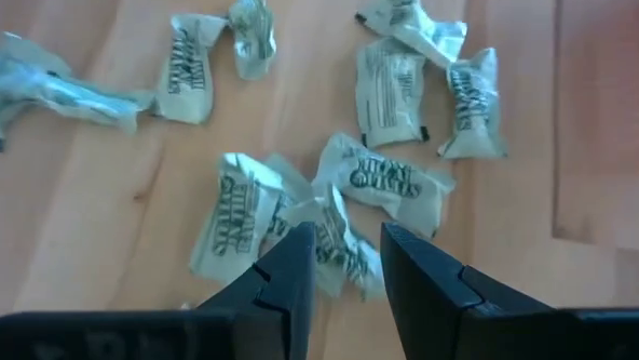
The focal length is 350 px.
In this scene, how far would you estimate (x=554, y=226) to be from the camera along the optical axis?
14.6cm

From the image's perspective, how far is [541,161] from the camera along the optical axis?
0.153 meters

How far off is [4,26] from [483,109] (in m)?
0.242

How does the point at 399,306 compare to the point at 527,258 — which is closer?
the point at 399,306

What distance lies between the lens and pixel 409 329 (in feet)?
0.268

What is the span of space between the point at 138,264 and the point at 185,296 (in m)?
0.025

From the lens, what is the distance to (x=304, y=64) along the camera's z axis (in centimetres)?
17.1

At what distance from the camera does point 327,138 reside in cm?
16.1

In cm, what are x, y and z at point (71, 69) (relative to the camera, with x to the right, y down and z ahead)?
(-12.4, -5.5, 17.5)

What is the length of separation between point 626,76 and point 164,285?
0.749 feet

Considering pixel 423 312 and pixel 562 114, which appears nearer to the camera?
pixel 423 312

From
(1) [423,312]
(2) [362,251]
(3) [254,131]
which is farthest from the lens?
(3) [254,131]

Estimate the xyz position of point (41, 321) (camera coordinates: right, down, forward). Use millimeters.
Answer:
(-28, 14, 35)

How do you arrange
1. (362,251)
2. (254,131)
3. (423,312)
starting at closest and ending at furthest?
(423,312)
(362,251)
(254,131)

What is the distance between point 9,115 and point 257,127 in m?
0.119

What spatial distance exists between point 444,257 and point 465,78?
10.5cm

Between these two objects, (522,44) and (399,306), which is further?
(522,44)

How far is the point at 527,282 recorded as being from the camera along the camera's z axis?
14.2 cm

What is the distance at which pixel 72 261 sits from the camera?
0.153 metres

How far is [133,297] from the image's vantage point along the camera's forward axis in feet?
0.487

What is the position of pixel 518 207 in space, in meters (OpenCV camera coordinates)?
(0.085, 0.012, 0.149)

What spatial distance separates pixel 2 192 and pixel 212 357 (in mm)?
186

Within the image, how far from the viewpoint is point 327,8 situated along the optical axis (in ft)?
0.583
